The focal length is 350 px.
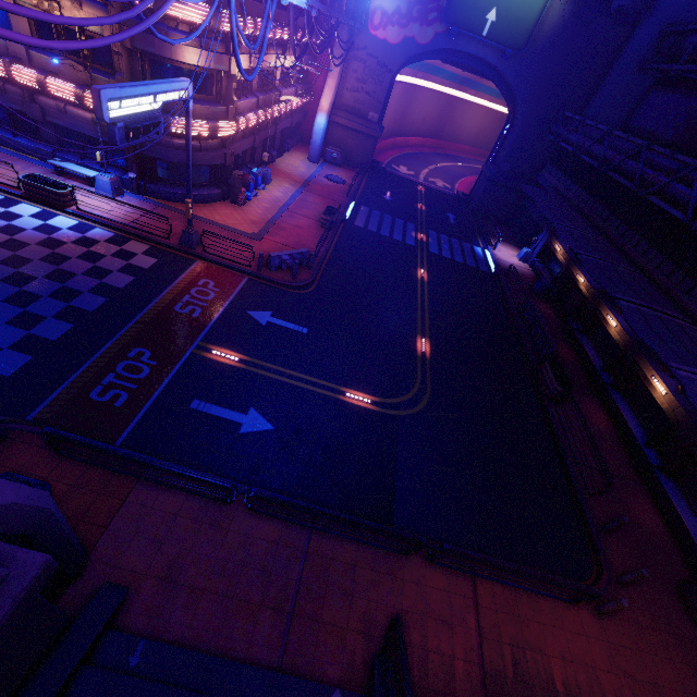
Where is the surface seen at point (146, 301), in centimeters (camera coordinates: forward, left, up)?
(1487, 862, 202)

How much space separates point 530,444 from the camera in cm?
1520

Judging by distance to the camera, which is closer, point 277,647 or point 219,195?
point 277,647

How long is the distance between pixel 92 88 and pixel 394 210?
83.6 feet

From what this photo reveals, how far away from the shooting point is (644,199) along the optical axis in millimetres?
20516

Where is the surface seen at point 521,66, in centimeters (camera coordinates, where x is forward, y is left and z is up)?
(3077, -1524, 2485)

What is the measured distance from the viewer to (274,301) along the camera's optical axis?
683 inches

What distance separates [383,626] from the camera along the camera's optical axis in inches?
346

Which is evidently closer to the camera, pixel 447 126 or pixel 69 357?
pixel 69 357

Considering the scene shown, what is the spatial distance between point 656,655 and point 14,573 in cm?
1570

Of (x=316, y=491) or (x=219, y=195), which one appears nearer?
(x=316, y=491)

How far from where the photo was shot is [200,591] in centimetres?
827

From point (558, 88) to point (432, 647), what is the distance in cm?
4171

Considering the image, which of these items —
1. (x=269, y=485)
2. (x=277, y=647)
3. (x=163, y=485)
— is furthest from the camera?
(x=269, y=485)

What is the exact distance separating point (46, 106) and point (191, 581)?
2430cm

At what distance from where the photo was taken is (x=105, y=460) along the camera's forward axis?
9.74m

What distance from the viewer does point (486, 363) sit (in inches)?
736

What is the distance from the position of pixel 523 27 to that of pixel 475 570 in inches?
1547

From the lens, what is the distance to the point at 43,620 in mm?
5848

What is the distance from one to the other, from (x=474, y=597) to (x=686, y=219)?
1801 centimetres

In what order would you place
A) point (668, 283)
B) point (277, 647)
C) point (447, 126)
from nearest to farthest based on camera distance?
1. point (277, 647)
2. point (668, 283)
3. point (447, 126)

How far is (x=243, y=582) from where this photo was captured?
8.63 m

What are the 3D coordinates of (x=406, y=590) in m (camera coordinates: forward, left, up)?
(9.53, -1.59, -6.63)
